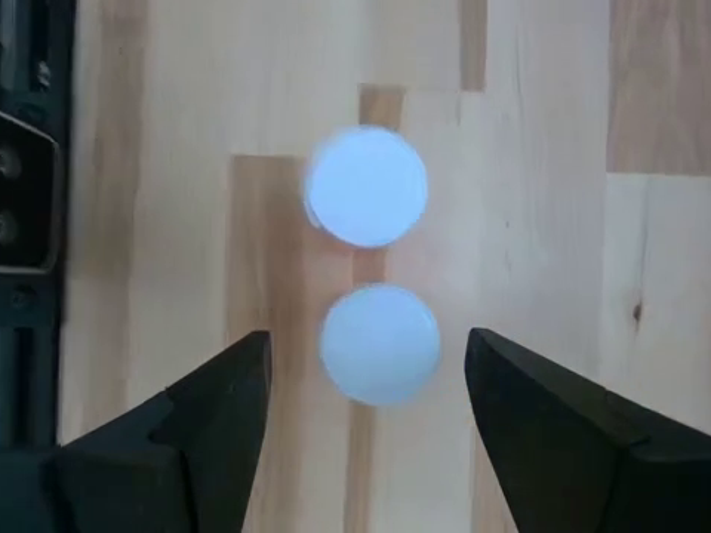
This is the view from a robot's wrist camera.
(1) Estimate the camera's range to the white cap at (366, 182).
Solution: 10.4 cm
(2) how much do we translate the arm in the plane at right angles to the fingers to target the white cap at (366, 182)
Solution: left 0.1 cm / up 3.7 cm
